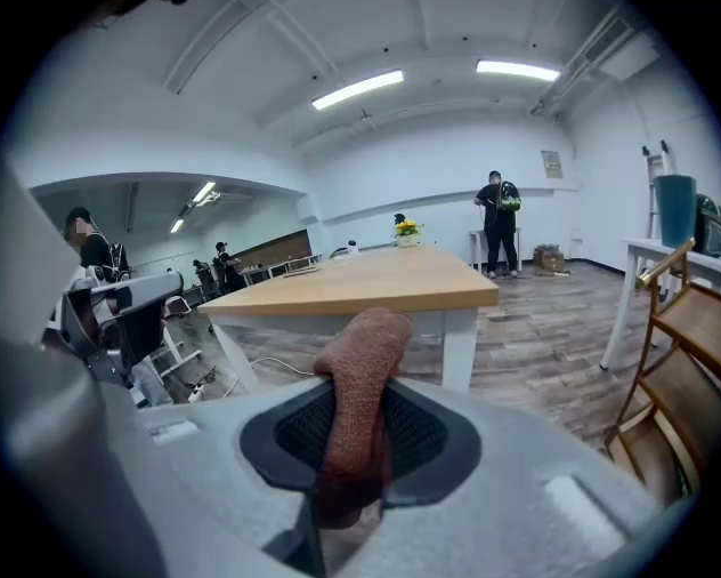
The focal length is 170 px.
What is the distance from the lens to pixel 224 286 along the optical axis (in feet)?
8.278

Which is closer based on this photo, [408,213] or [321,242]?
[408,213]

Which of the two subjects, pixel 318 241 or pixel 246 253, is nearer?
pixel 318 241

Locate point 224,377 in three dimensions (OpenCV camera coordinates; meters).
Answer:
(-1.197, 0.772, 1.180)

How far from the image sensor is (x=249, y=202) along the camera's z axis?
410.2 centimetres

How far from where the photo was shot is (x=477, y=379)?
805 millimetres

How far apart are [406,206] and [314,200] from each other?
1.964 m

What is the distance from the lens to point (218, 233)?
4908 mm

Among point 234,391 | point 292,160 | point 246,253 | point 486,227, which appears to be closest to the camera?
point 234,391

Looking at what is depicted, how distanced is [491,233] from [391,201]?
185.6 centimetres

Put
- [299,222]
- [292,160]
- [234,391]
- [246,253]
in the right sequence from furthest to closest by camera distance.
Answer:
[246,253]
[299,222]
[292,160]
[234,391]

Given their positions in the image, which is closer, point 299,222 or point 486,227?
point 486,227

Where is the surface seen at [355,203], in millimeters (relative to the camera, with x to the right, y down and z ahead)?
(-109, -1738, 3302)

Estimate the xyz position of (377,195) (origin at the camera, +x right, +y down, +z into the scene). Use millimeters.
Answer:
(319, -1826, 3122)

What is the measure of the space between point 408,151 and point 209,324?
5049mm

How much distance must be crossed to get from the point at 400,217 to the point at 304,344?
2375 mm

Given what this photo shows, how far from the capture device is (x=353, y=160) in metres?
2.983

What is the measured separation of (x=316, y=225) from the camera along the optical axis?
3659mm

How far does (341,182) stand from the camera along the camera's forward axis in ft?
10.533

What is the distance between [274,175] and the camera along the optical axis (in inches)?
97.43

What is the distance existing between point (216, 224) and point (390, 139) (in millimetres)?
6060

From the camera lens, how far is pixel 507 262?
2.726 metres

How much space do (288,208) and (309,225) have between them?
2.737 feet
